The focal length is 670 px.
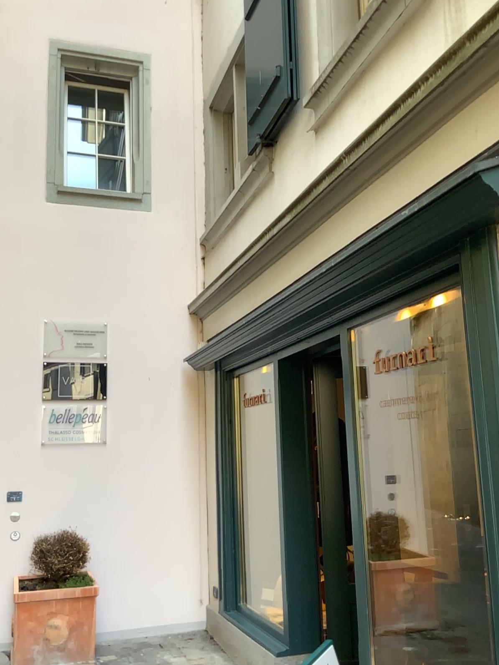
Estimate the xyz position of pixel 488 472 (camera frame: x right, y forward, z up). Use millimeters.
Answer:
(763, 2135, -448)

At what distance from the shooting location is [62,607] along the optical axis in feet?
14.6

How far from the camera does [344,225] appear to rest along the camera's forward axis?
123 inches

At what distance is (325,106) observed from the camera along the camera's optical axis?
135 inches

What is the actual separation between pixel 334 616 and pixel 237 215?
288 centimetres

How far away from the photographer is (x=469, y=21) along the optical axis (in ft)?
7.42

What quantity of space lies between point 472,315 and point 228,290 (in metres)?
2.79

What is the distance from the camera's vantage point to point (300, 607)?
13.2 ft

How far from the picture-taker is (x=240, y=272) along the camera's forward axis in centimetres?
441

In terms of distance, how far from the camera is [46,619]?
443 centimetres

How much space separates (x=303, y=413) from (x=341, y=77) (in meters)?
2.00

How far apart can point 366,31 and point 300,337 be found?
1591 millimetres

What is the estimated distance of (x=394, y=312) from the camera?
2972 millimetres

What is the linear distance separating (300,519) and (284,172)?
6.93 feet

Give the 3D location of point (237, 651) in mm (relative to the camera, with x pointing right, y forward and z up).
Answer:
(-78, 4435, -2131)

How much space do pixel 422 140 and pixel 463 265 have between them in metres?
0.56

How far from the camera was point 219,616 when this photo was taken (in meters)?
4.82

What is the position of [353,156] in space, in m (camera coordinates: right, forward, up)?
(0.44, 2.86, 0.75)
